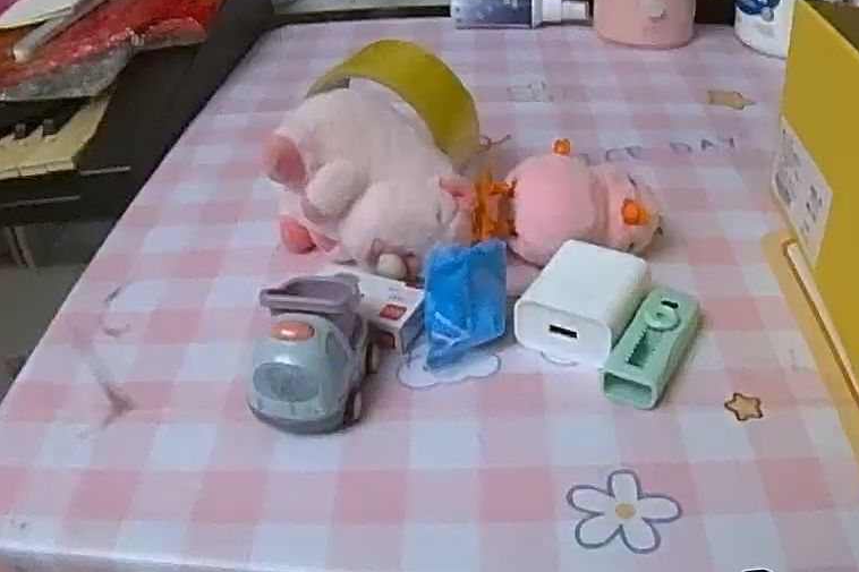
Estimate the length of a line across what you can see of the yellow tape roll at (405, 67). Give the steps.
True span ≈ 7.7 cm
Edge pixels: (343, 60), (477, 125)
Span in the image = √((477 - 343)² + (125 - 60)²) = 149 px
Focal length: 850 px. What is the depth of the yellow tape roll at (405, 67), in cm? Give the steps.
Depth = focal length × true span / span in the image = 850 × 7.7 / 149 = 43.9 cm
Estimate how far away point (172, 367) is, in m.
0.365
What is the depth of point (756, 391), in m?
0.340
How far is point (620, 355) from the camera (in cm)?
33.8
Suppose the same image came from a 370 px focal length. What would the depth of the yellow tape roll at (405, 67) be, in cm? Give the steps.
Depth = focal length × true span / span in the image = 370 × 7.7 / 149 = 19.1 cm
